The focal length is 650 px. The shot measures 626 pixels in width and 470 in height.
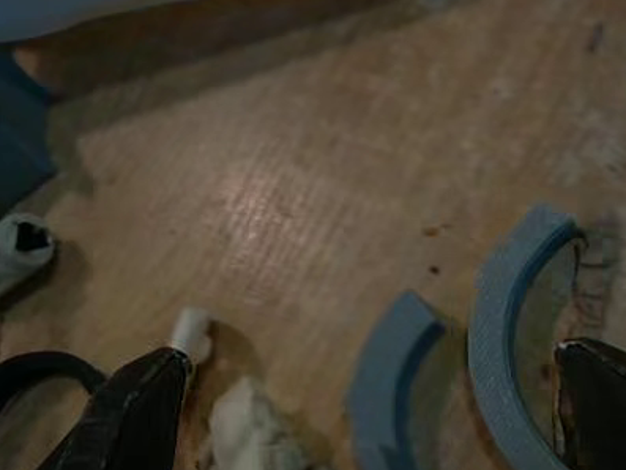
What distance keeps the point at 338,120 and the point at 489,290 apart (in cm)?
5.8

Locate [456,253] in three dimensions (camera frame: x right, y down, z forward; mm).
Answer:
(29, 4, 132)

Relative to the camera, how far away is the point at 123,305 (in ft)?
0.531

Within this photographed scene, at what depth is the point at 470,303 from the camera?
12.7 cm

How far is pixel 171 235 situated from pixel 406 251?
62 mm

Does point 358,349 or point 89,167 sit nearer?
point 358,349

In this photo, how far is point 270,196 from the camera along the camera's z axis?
0.511ft

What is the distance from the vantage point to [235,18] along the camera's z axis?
18.0cm

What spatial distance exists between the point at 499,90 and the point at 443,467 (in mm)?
80

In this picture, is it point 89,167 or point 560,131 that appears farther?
point 89,167

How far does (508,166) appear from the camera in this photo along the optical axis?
134 millimetres

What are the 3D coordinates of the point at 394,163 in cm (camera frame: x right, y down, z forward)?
(1.8, -1.6, 14.6)

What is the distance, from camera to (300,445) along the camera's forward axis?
123 mm

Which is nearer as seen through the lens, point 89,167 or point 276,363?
point 276,363

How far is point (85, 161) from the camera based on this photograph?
0.186 m

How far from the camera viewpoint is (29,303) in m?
0.173

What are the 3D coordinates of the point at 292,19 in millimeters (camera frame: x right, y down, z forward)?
(-6, -57, 171)

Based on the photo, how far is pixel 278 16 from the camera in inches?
6.83

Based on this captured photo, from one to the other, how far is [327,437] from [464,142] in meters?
0.069

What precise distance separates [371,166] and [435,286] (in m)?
0.033

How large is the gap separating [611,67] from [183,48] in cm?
11.3
